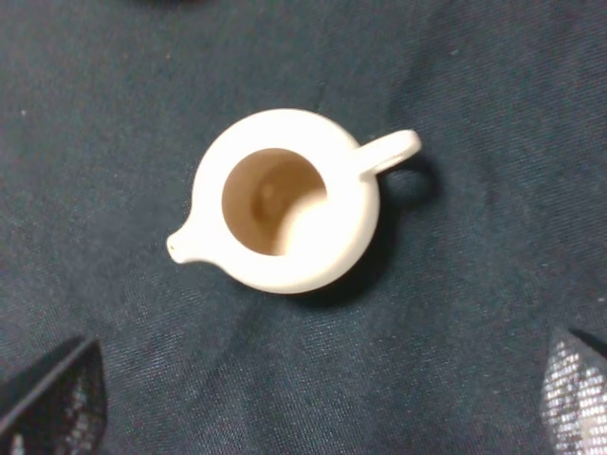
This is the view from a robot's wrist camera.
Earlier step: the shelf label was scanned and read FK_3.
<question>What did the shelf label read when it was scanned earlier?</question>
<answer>FK_3</answer>
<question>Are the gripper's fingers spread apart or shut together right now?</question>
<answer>Open, spread apart</answer>
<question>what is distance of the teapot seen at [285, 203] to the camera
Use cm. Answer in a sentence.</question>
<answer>The teapot seen at [285, 203] sits about 30.4 centimetres away.</answer>
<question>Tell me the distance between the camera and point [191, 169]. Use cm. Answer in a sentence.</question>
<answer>It's 31.3 centimetres away.</answer>
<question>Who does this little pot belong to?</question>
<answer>Can't tell from the photo</answer>
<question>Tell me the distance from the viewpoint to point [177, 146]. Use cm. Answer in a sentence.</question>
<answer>I'd say 31.3 centimetres.</answer>
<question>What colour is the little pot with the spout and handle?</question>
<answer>The little pot is creamy white.</answer>
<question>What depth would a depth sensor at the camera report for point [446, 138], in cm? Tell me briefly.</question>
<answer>29.3 centimetres, roughly.</answer>
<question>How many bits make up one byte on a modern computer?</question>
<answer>Eight bits</answer>
